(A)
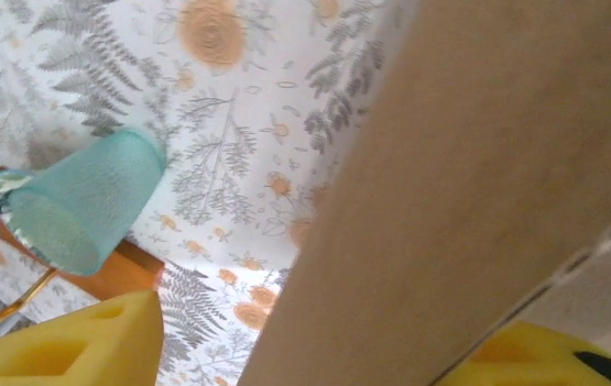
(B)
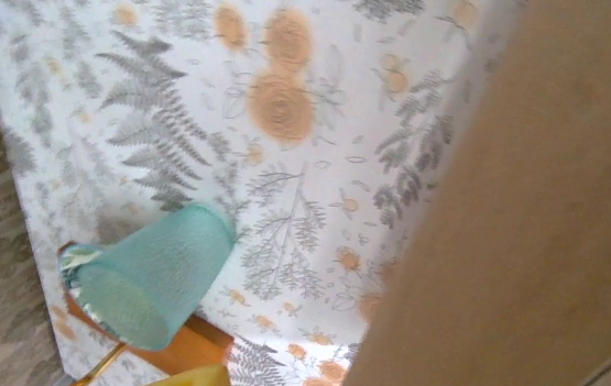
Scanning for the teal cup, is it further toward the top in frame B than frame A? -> no
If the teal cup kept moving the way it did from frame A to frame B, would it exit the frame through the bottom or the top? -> the bottom
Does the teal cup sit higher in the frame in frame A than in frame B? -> yes
